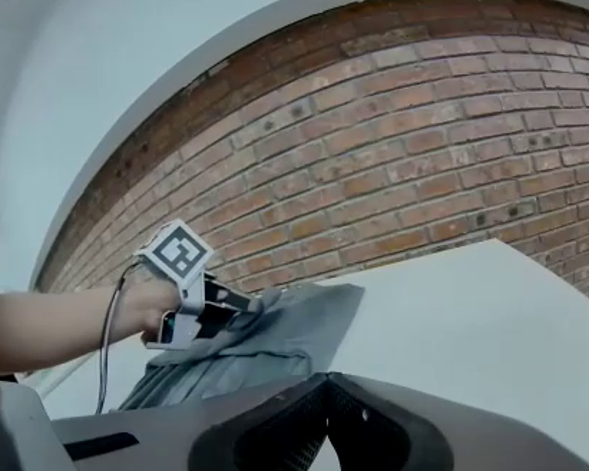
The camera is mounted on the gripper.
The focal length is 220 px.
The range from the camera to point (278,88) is 54.6 cm.
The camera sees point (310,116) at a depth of 54.2 cm.
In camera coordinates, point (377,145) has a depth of 50.8 cm.
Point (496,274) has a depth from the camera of 26.4 cm.
